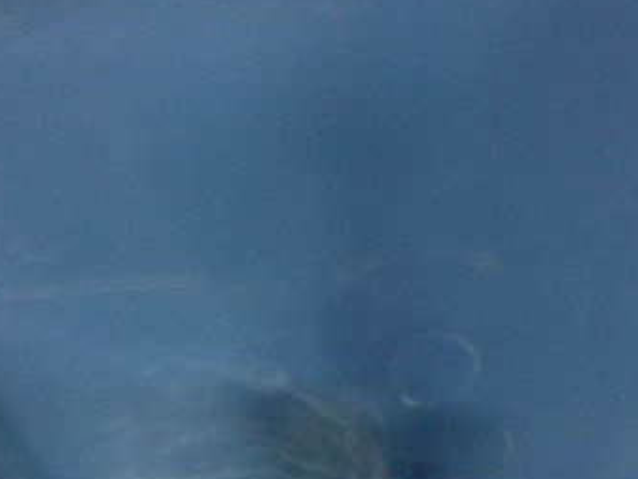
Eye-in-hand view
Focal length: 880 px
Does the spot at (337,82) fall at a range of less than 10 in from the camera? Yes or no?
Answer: Yes.
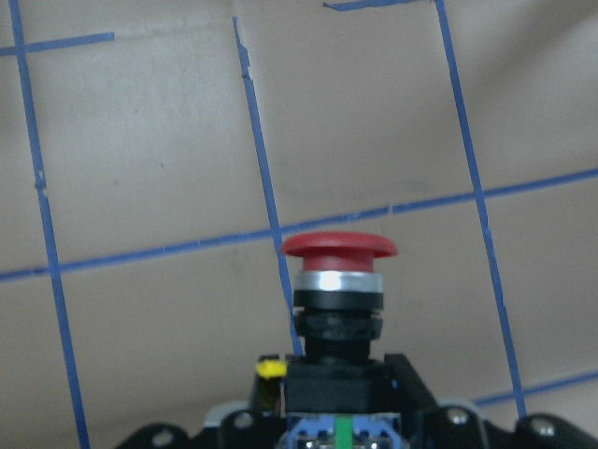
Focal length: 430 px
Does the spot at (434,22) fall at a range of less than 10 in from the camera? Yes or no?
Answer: No.
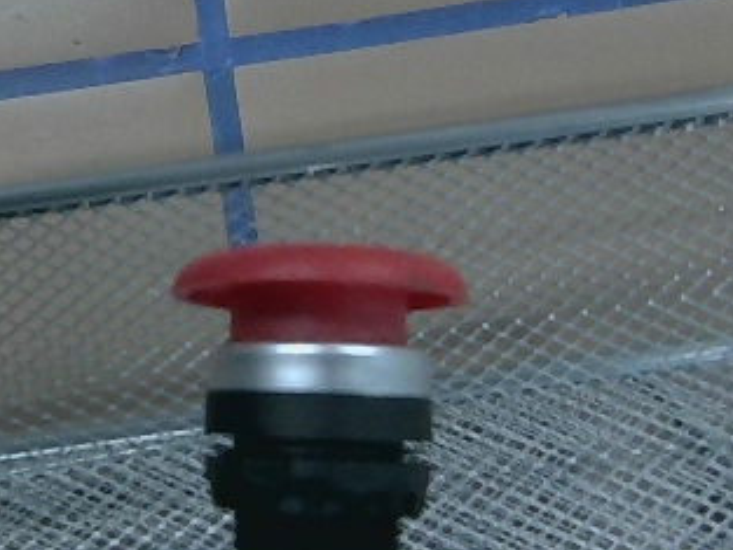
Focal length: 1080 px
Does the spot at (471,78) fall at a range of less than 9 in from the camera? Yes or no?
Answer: No.
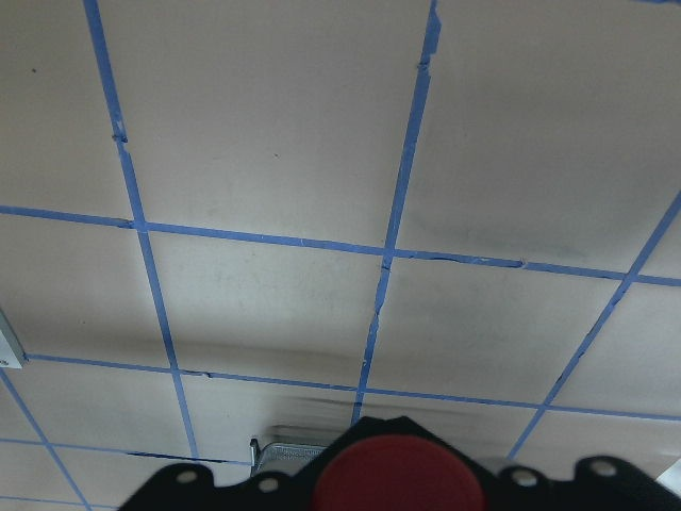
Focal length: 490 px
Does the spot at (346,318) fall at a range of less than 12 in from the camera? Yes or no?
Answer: No.
